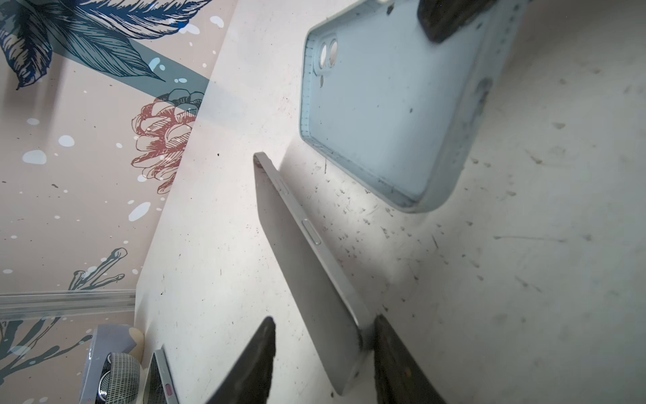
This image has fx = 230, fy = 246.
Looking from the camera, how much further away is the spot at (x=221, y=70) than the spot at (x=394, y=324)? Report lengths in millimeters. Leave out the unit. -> 352
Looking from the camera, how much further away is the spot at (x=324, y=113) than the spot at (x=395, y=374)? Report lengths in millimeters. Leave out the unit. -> 98
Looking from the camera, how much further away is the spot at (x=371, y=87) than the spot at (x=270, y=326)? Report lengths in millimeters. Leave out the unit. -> 27
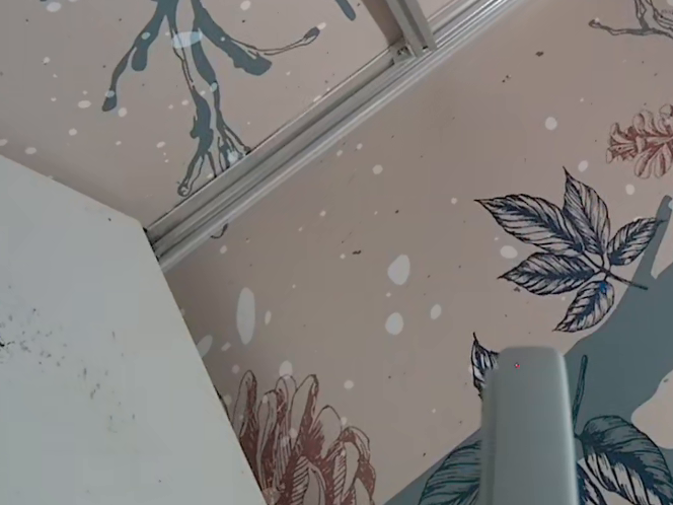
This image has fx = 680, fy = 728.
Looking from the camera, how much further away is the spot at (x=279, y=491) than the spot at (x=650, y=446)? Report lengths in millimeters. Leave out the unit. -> 182
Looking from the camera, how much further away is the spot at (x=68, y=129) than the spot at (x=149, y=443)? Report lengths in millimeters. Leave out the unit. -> 126
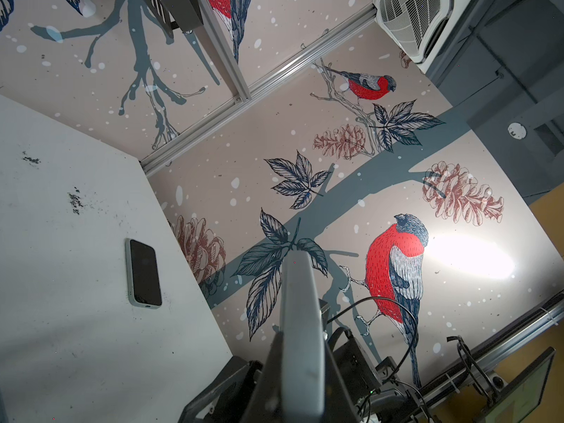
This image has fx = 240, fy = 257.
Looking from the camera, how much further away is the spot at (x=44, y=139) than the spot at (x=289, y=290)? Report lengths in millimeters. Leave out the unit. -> 438
